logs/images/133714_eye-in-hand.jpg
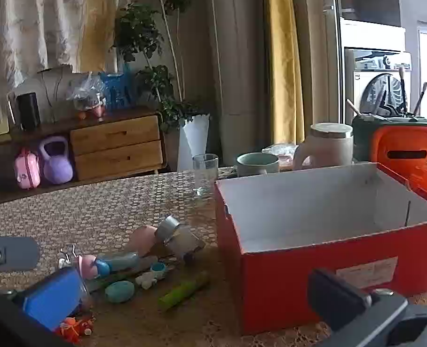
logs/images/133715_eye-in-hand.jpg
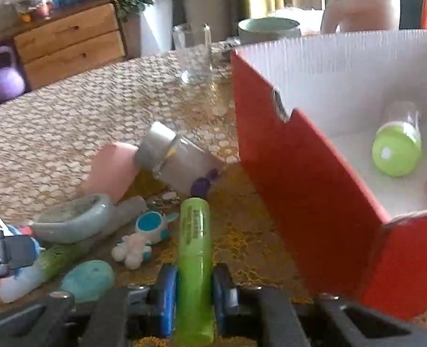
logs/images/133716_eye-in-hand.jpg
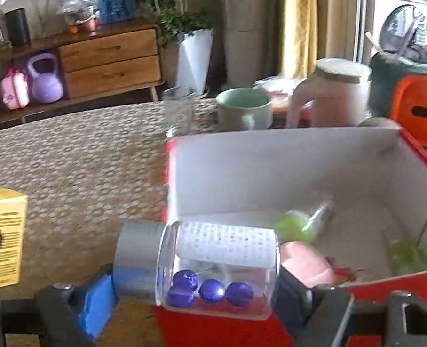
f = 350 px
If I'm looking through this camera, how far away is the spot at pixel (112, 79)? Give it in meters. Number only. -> 1.7
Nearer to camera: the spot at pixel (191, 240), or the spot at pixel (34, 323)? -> spot at pixel (34, 323)
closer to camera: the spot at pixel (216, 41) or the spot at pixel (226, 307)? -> spot at pixel (226, 307)
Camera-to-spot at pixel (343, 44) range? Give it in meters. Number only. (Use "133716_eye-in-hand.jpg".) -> 1.6
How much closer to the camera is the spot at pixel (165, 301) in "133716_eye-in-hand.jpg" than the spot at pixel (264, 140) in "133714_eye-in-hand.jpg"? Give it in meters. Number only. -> 1.9
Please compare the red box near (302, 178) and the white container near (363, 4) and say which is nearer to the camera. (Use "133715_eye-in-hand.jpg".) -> red box
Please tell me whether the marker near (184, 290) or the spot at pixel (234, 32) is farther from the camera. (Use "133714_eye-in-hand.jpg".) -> spot at pixel (234, 32)
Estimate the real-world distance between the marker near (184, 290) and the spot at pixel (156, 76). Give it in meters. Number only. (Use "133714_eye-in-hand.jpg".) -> 1.7
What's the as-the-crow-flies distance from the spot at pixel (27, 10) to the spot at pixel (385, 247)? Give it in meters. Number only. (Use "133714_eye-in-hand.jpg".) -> 2.1
